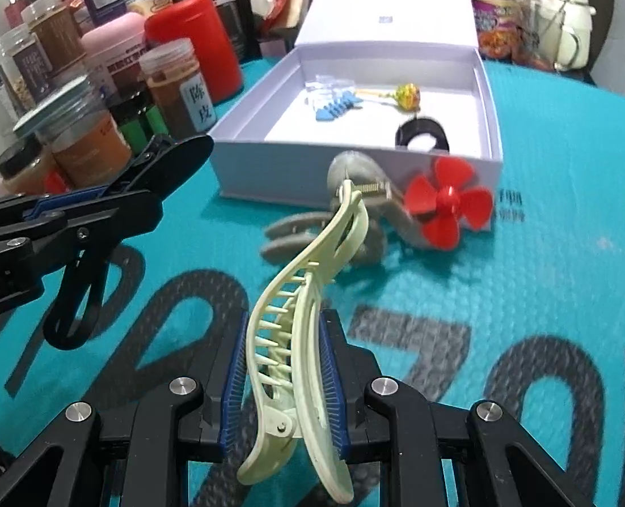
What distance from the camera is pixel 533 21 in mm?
340

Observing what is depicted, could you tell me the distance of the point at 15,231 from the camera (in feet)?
0.278

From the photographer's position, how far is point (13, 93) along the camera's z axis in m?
0.262

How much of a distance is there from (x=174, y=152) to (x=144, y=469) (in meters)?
0.124

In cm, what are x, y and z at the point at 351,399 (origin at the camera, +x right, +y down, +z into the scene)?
(1.0, 3.4, 7.7)

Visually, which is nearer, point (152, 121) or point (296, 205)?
point (296, 205)

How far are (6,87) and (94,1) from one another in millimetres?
170

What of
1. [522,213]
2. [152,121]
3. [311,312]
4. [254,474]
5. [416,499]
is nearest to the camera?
[416,499]

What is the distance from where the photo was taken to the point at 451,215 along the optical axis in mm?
192

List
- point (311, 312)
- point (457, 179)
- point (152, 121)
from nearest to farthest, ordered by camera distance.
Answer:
point (311, 312) → point (457, 179) → point (152, 121)

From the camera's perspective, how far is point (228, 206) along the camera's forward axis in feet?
0.934

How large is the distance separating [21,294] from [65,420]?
1.81 inches

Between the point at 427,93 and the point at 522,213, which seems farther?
the point at 427,93

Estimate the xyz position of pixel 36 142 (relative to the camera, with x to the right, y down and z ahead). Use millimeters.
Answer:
(-284, -110, 264)

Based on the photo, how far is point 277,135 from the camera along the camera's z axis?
343 millimetres

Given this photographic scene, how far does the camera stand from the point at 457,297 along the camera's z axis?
7.80 inches

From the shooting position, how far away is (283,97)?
365mm

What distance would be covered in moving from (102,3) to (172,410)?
0.519m

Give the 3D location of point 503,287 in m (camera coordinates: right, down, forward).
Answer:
(0.119, 0.023, 0.195)

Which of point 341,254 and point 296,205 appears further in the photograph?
point 296,205

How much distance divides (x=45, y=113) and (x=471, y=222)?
380mm

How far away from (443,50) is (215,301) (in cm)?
34.6

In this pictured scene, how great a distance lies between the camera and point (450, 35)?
1.041 feet
